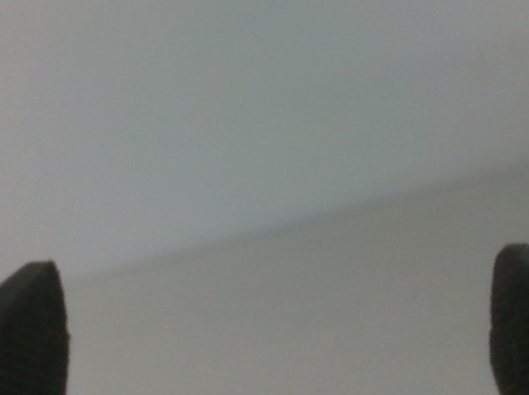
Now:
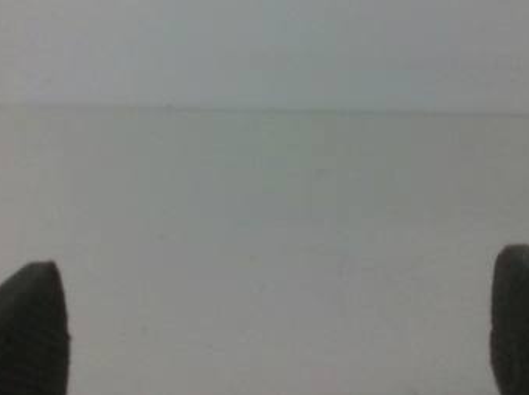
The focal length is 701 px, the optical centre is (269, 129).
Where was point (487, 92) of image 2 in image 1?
[452, 169]
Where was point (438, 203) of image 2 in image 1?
[432, 335]
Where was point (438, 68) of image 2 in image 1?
[402, 165]
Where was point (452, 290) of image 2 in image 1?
out of view
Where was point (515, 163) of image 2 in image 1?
[491, 256]
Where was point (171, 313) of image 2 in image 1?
out of view
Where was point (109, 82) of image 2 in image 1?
[114, 259]
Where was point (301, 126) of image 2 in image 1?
[295, 254]
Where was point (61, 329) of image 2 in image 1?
on the gripper
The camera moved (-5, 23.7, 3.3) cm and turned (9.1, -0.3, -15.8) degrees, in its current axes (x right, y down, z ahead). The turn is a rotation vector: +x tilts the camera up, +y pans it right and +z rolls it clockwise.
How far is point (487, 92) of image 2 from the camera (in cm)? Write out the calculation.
Match in image 1: (452, 169)
Lens distortion: small
With the camera's turn undone = (452, 169) rotated by (-9.1, 0.3, 15.8) degrees = (427, 332)
Shift in y = 332 - 92 = 240 px
Pixels from centre = 332 - 129 = 203 px
Depth = (focal length · move down - pixels from centre · move ahead) / shift = (701 · 23.7 - 203 · 3.3) / 240 = (16613.7 - 669.9) / 240 = 15943.8 / 240 = 66.4 cm
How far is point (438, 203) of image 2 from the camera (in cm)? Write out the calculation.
Match in image 1: (432, 335)
Lens distortion: small
With the camera's turn undone = (432, 335) rotated by (-9.1, 0.3, 15.8) degrees = (364, 503)
Shift in y = 503 - 203 = 300 px
Pixels from centre = 503 - 129 = 374 px
Depth = (focal length · move down - pixels from centre · move ahead) / shift = (701 · 23.7 - 374 · 3.3) / 300 = (16613.7 - 1234.2) / 300 = 15379.5 / 300 = 51.3 cm
